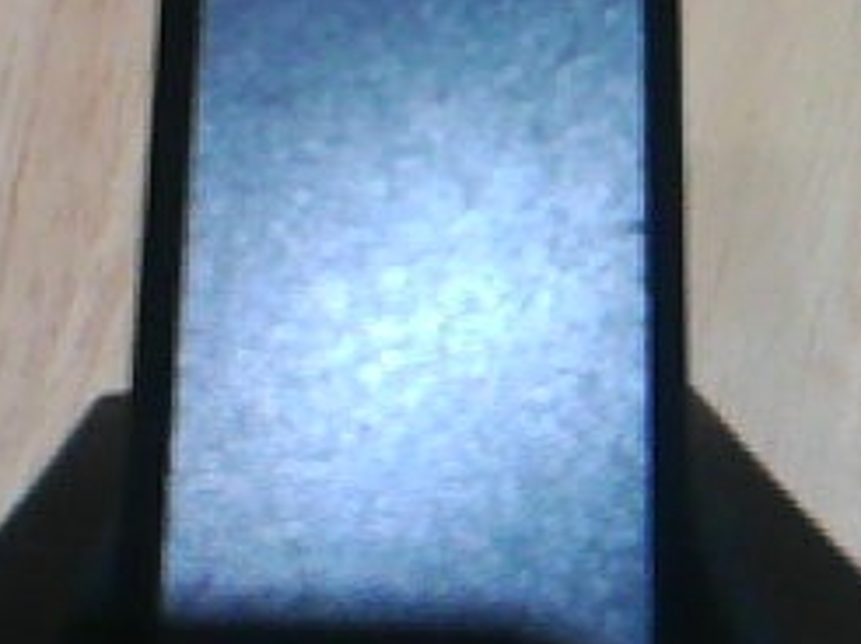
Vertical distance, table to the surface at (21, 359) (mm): 0
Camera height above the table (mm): 171
